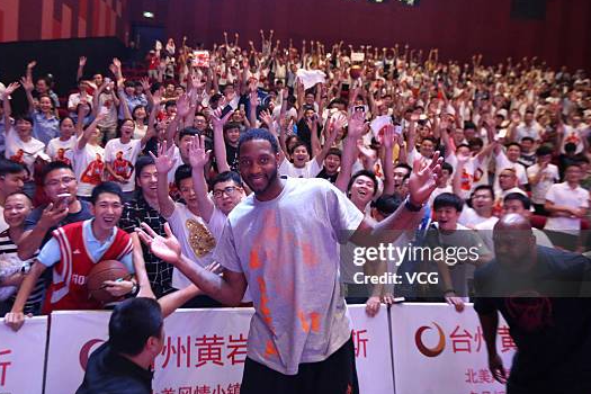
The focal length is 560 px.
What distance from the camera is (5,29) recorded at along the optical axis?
331 inches

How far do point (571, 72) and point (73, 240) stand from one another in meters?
19.2

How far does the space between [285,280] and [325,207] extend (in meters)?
0.33

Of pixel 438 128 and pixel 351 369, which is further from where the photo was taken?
pixel 438 128

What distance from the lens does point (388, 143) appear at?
10.1ft

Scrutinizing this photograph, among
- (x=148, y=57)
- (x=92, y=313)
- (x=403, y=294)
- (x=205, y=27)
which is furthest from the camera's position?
(x=205, y=27)

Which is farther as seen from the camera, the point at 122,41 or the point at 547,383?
the point at 122,41

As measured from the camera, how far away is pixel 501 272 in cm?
262

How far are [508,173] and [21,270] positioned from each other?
4.38 meters

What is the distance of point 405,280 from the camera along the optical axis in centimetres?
359

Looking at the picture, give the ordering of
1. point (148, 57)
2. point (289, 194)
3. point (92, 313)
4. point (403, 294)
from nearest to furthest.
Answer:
point (289, 194), point (92, 313), point (403, 294), point (148, 57)

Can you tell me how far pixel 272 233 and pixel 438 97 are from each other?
32.9ft

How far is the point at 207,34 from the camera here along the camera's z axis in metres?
18.3

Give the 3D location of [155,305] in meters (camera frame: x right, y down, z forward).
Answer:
(-0.59, 0.46, 2.33)

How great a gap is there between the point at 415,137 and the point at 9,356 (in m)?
5.93

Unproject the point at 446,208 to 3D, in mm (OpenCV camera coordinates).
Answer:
(1037, 81, 3873)

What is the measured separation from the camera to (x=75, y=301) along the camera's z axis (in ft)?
9.65

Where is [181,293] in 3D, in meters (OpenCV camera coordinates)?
(-0.58, 0.49, 2.82)

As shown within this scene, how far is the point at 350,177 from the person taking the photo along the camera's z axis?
12.0 ft

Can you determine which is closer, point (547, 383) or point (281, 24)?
point (547, 383)

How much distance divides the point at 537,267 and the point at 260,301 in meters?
1.26

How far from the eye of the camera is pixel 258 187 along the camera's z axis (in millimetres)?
2172

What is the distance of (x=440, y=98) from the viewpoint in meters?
11.3
